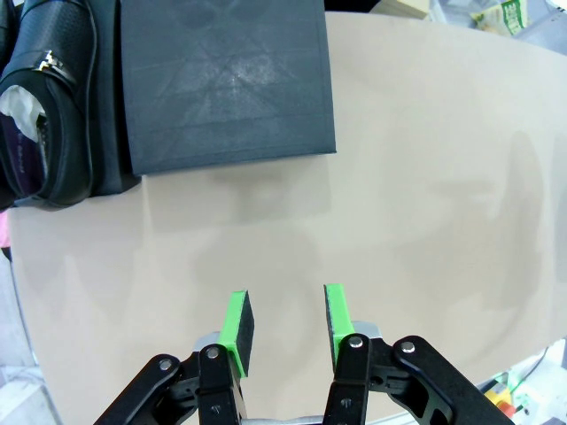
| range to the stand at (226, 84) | 0.295 m |
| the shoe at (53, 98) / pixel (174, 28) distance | 0.139 m |
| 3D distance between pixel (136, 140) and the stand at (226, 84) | 0.107 m |
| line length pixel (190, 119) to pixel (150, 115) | 0.043 m |
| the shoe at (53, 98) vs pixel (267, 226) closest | the shoe at (53, 98) |
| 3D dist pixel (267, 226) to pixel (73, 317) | 0.297 m |
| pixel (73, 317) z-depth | 0.356 m |
